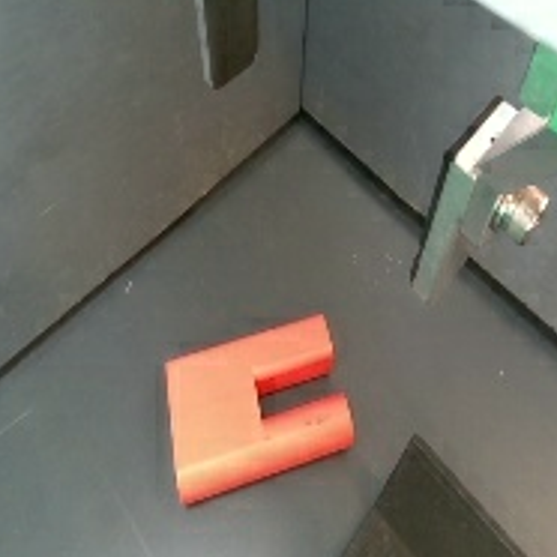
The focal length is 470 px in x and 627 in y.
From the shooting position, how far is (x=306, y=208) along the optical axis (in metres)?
0.37

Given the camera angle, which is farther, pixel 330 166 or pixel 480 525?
pixel 330 166

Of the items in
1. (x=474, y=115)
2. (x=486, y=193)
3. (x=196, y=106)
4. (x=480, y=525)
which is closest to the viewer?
(x=486, y=193)

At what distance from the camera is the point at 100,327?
32.5 cm

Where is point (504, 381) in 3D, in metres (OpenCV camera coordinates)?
(0.147, 0.050, 0.302)

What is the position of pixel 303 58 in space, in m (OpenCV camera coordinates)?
(0.022, -0.144, 0.400)

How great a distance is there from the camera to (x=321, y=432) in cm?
26.8

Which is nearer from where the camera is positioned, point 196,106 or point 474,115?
point 474,115

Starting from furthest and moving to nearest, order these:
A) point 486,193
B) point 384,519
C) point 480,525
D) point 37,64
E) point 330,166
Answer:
point 330,166, point 37,64, point 384,519, point 480,525, point 486,193

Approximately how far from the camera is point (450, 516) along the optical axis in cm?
24.1

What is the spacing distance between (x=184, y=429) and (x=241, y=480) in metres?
0.04

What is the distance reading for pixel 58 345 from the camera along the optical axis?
12.59 inches

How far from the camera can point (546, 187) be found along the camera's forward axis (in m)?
0.31

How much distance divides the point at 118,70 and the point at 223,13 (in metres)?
0.20

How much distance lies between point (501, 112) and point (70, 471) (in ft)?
0.90

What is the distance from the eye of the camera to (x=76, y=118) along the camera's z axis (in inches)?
12.35

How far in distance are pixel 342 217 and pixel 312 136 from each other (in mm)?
70

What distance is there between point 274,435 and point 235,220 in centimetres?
14.2

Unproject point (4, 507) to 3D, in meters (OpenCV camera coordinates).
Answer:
(-0.157, 0.099, 0.276)

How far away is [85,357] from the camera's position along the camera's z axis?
0.32 meters

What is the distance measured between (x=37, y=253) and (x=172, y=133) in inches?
4.38

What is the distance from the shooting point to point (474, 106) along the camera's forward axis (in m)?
0.33

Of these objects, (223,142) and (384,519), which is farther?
(223,142)
